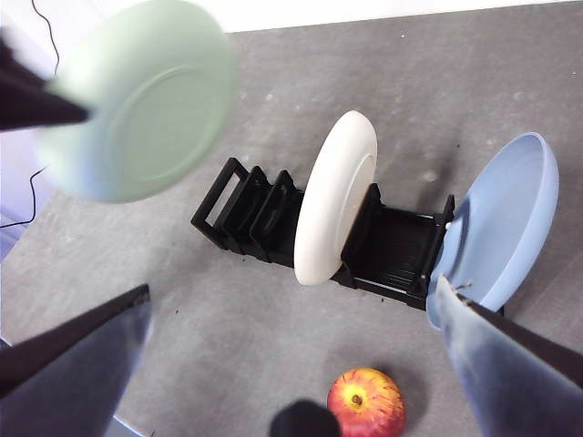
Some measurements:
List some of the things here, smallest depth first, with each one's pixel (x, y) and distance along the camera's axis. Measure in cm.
- white plate: [342, 174], 37.7 cm
- red apple: [364, 401], 38.2 cm
- black dish rack: [387, 252], 51.3 cm

